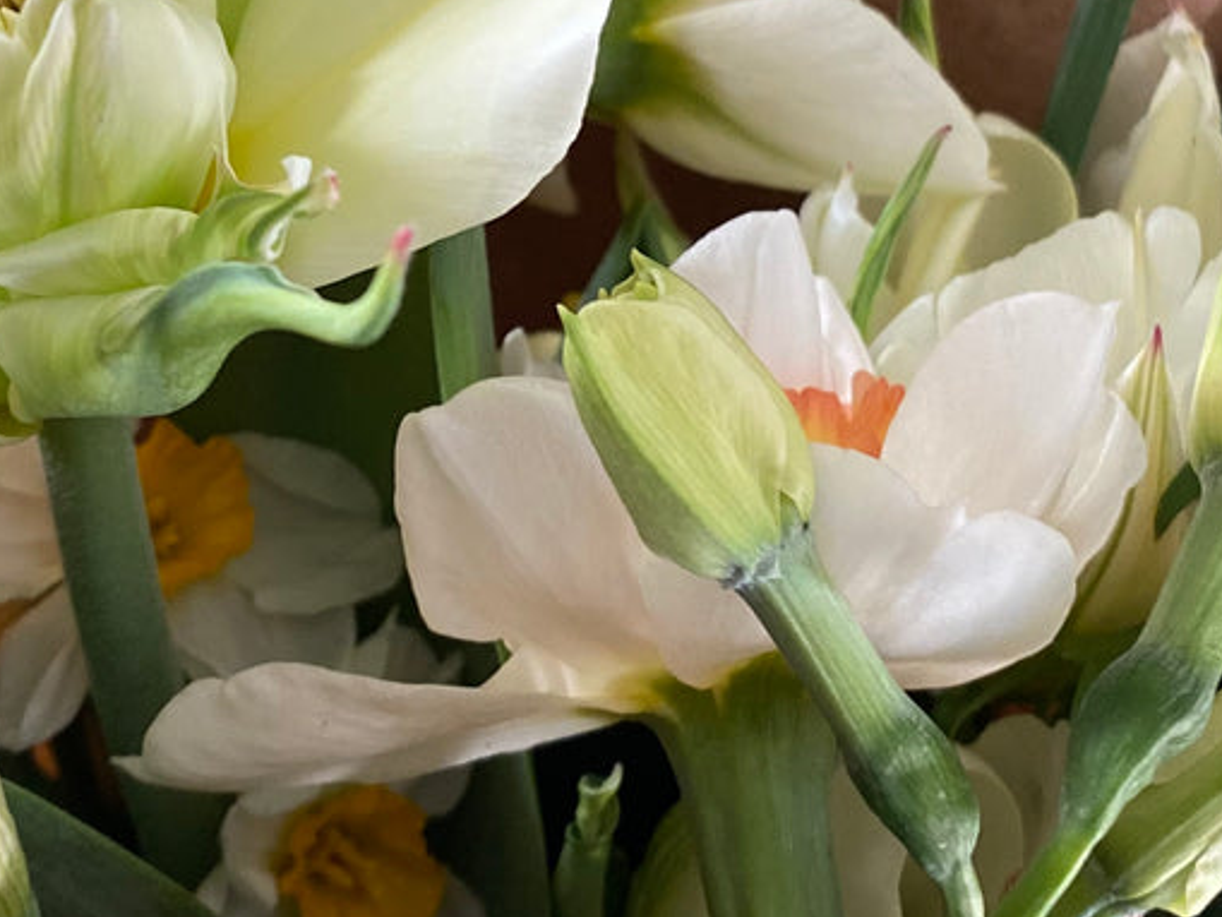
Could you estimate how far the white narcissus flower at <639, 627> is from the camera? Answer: 36.8 cm
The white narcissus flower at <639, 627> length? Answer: 9.5 cm
